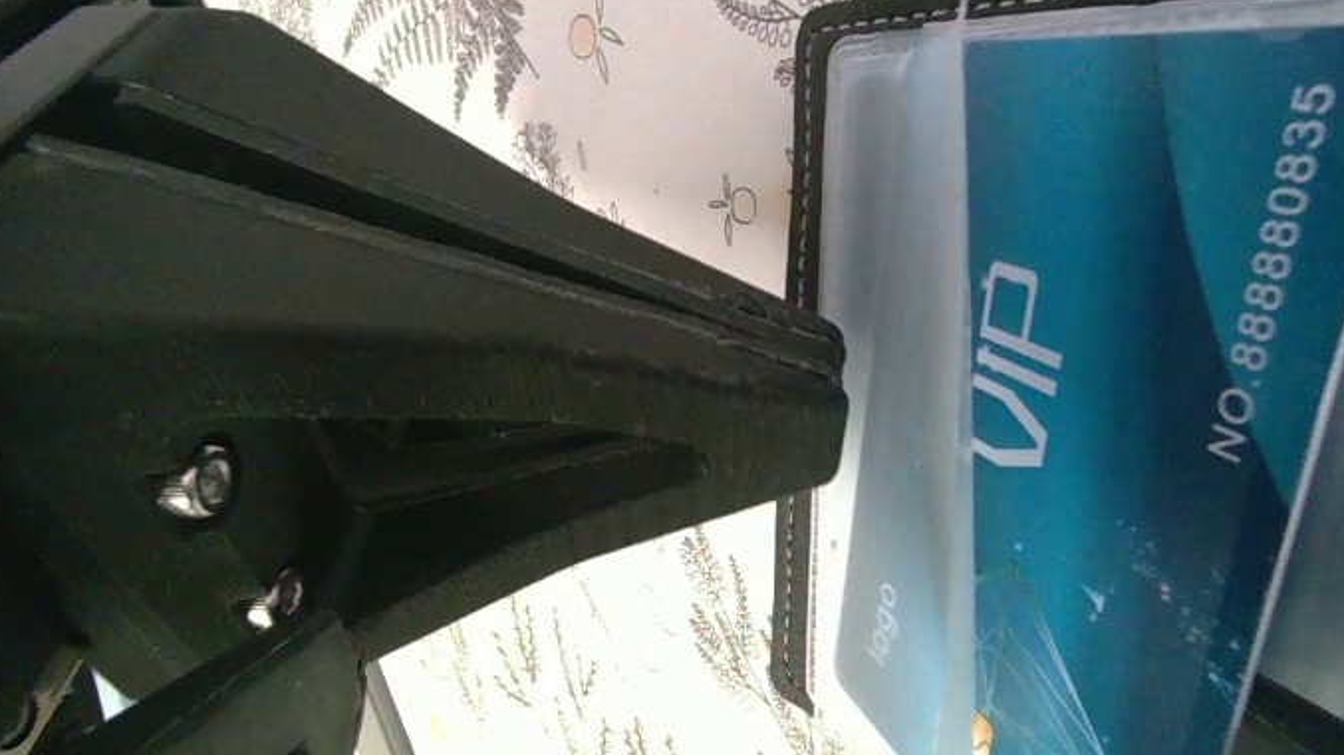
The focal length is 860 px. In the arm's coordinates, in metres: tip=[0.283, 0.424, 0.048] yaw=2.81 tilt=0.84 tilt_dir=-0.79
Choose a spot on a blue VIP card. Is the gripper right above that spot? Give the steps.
Blue VIP card: pixel (1182, 151)
Going straight down, the gripper lands at: (868, 585)
Gap right in the image: about 0.040 m
Gap up in the image: about 0.052 m
Image right, in the arm's axes = (cos(yaw), sin(yaw)) = (cos(2.81), sin(2.81)) = (-0.946, 0.326)
Image up, in the arm's axes = (-sin(yaw), cos(yaw)) = (-0.326, -0.946)
Move = gap right * image right + gap up * image up = 0.040 * (-0.946, 0.326) + 0.052 * (-0.326, -0.946) = (-0.055, -0.036) m
Target = tip + move = (0.283, 0.424) + (-0.055, -0.036) = (0.228, 0.388) m
Distance to move = sqrt((-0.055)^2 + (-0.036)^2) = 0.066 m
Lined up (within 0.02 m)? 0.066 >= 0.02, so no
